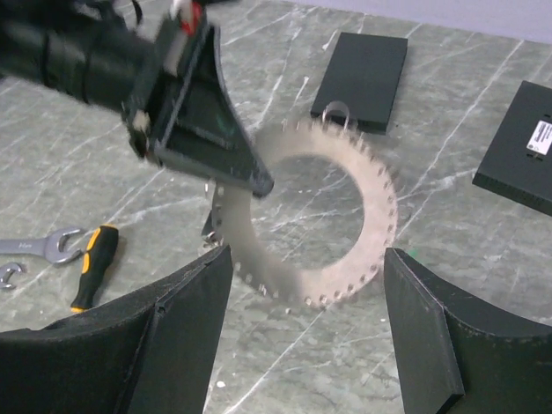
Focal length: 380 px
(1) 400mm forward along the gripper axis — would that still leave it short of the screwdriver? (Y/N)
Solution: N
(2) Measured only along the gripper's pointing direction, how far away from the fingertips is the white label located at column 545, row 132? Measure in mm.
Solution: To be level with the white label located at column 545, row 132, the gripper must still advance 271mm.
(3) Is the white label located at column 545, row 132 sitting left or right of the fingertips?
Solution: To bring the tool in line with the white label located at column 545, row 132, nudge it right.
